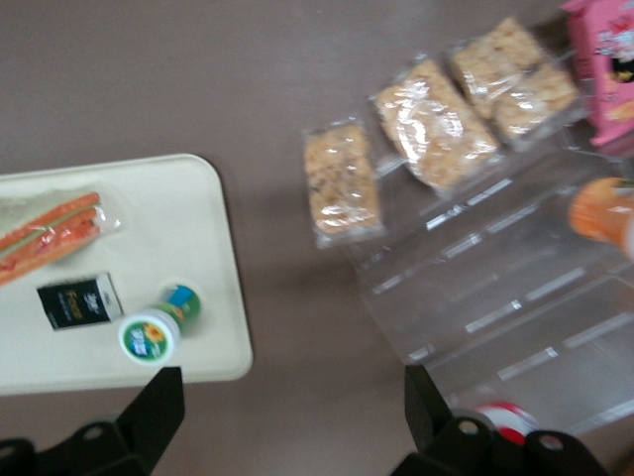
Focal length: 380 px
Seen from my wrist camera, is the tray @ column 172, row 238 above or below my line, and how far? -> Up 19 millimetres
Left or right: where is the tray @ column 172, row 238 relative to the jaws? -> Left
How far in front of the end effector tip, along its axis, is the tray @ column 172, row 238? -> 270 millimetres
